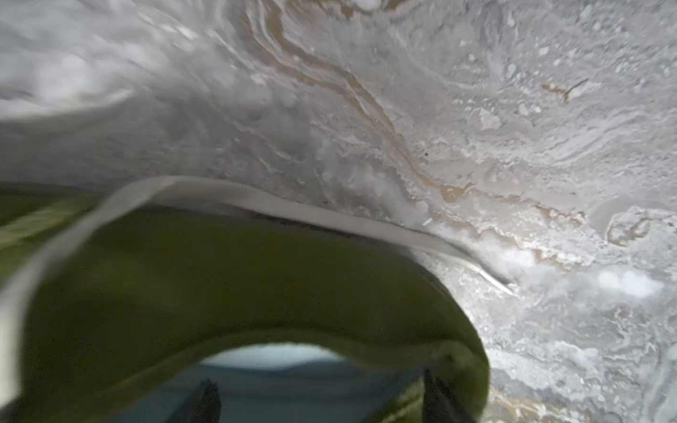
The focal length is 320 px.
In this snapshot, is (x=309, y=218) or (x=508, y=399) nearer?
(x=309, y=218)

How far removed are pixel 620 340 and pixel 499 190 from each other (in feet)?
0.322

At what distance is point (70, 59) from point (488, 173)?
0.184 meters

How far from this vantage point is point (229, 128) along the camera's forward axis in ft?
0.446

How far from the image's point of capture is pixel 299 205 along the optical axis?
143 millimetres

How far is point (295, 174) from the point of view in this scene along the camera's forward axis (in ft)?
0.462

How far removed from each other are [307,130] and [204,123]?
0.044 meters

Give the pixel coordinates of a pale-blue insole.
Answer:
[284, 383]

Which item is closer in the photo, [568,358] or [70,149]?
[70,149]

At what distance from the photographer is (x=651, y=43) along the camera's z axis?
0.153 m

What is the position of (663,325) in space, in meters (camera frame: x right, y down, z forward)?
(0.163, 0.054, 0.168)

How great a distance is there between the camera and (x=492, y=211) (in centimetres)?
15.2

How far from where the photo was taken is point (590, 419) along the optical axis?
0.563 ft

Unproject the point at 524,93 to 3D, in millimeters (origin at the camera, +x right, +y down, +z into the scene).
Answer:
(83, -49, 148)

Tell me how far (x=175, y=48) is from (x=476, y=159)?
0.451ft

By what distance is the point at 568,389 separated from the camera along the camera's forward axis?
16.8 cm

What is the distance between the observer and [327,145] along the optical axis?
0.141 m

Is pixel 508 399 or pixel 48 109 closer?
pixel 48 109
